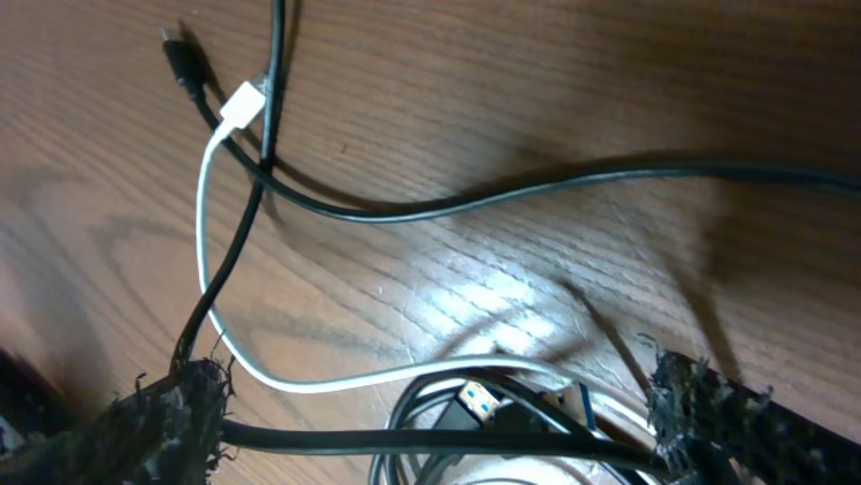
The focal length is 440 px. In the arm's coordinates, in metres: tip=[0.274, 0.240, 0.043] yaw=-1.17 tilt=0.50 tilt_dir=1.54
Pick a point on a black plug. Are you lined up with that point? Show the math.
Black plug: at (186, 65)
Where the gripper would land: (503, 312)
Gap right in the image ≈ -0.133 m
Gap up in the image ≈ 0.083 m
Image right, in the arm's axes = (cos(yaw), sin(yaw)) = (cos(-1.17), sin(-1.17)) = (0.390, -0.921)
Image up, in the arm's axes = (-sin(yaw), cos(yaw)) = (0.921, 0.390)
Move = gap right · image right + gap up · image up = -0.133 · (0.390, -0.921) + 0.083 · (0.921, 0.390) = (0.025, 0.155) m
New position = tip + move = (0.274, 0.240) + (0.025, 0.155) = (0.299, 0.395) m
Length of the move = √(0.025² + 0.155²) = 0.157 m
Lined up (within 0.02 m)? 0.157 ≥ 0.02, so no
